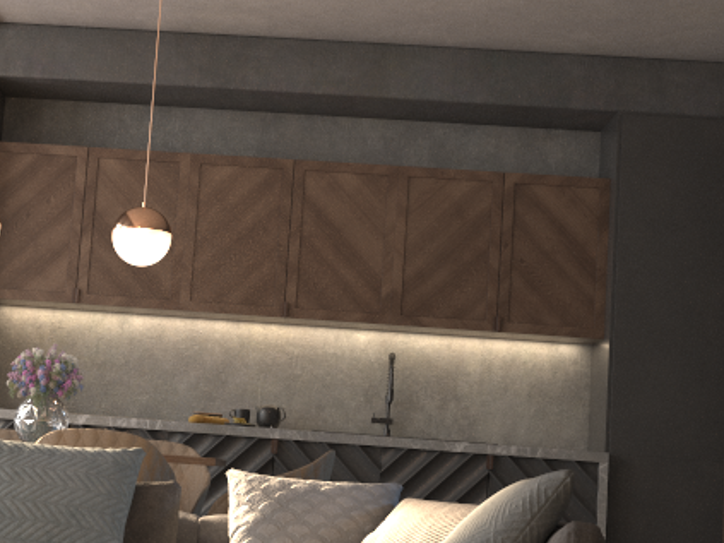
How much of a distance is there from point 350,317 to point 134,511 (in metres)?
3.92

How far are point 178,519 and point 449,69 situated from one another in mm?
4289

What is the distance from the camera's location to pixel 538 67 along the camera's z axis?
26.9ft

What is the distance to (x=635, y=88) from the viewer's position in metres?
8.19

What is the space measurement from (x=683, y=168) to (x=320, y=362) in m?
2.20

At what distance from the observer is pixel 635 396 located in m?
7.95

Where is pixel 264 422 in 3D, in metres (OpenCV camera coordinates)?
(-0.53, 0.81, 8.11)

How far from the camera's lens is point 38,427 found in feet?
19.1

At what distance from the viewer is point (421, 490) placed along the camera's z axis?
7.79 m

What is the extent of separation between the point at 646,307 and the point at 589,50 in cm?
139

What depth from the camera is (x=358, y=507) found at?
430 centimetres

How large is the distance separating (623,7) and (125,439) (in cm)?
358

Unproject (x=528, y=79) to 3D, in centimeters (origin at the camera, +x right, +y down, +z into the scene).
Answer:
(88, -102, 818)

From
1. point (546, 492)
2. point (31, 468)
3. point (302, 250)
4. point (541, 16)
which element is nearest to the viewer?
point (546, 492)

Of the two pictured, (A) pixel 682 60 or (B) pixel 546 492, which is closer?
(B) pixel 546 492

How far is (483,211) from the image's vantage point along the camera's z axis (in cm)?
822

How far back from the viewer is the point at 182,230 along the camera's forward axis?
8.14 meters

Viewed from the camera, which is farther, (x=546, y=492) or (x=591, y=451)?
(x=591, y=451)

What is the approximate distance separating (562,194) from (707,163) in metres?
0.76

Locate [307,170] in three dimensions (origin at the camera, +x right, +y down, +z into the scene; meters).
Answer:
(-0.30, -0.55, 8.21)

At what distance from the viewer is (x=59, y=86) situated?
825cm

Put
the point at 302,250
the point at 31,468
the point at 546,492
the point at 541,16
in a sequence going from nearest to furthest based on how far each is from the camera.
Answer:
the point at 546,492
the point at 31,468
the point at 541,16
the point at 302,250

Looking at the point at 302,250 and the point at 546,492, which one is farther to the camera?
the point at 302,250
